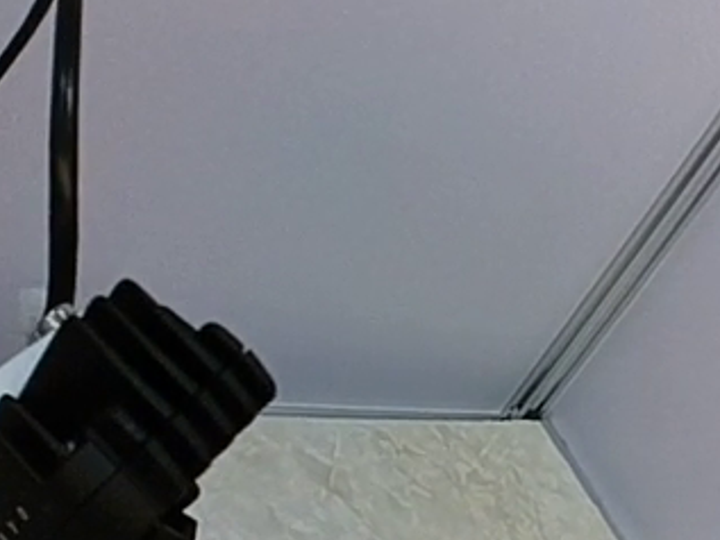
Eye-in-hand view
need distance the point at [178, 51] to the point at [98, 28]
In inches, please. Tell me briefly.
Answer:
The distance is about 2.2 inches.
Tell me the distance from the viewpoint to the point at [17, 130]. In inches, please. Tell me briefly.
Answer:
About 18.5 inches from the camera.
Is the camera more than 2 inches away from the point at [35, 500]?
Answer:
yes
How far off is the point at [319, 509] from whoever took this picture in inches? Tell me briefly.
Answer:
Close to 23.0 inches.
What distance separates the point at [35, 500] from the point at [478, 384] in inches? Tell me briefly.
Answer:
It comes to 30.5 inches.
Tell me the depth offset from the point at [178, 51] to the point at [478, 384]. In inches, please. Tell me briefly.
Answer:
Estimated 13.8 inches.
From where the camera stands, is the point at [12, 325] or the point at [98, 28] closer? Tell me briefly.
Answer:
The point at [98, 28] is nearer.
